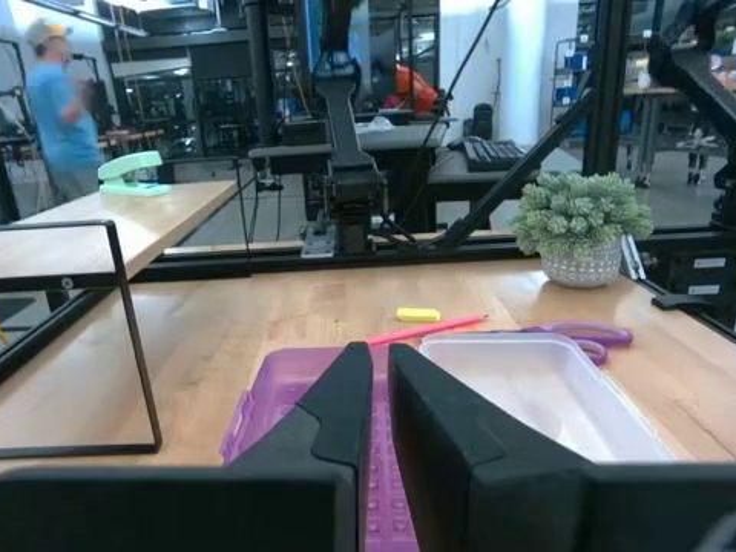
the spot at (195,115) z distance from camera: 382.0 cm
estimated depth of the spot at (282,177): 119.0 cm
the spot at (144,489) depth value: 3.4 cm
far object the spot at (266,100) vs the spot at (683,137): the spot at (683,137)
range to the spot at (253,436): 36.2 cm
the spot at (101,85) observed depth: 374.3 cm
